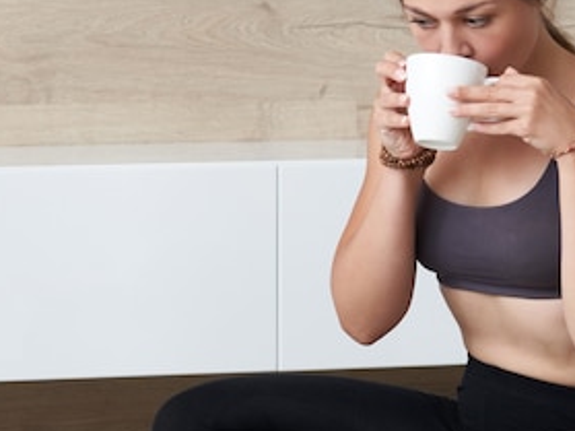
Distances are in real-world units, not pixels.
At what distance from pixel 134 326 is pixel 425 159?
3.72 feet

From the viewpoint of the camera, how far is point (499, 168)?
2442mm

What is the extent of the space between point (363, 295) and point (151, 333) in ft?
3.29

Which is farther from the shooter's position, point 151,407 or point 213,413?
point 151,407

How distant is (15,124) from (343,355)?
28.6 inches

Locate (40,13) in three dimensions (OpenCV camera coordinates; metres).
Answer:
(-0.44, -0.36, 3.73)

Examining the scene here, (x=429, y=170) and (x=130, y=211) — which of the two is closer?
(x=429, y=170)

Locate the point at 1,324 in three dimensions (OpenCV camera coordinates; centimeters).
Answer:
(-46, 18, 340)

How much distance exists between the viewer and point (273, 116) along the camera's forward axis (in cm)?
384

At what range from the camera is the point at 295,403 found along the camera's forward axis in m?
2.69

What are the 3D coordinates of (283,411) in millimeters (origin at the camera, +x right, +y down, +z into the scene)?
(-5, 249, 2683)

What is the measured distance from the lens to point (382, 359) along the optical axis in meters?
3.55

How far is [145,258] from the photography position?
3.45 metres

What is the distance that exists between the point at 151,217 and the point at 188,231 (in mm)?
66

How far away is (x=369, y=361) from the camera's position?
11.6ft

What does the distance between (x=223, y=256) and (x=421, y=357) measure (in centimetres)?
38

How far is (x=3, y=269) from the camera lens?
134 inches

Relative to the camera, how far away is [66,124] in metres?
3.75

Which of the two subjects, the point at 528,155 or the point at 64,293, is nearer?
the point at 528,155

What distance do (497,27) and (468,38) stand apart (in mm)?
35

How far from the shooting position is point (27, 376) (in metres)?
3.43
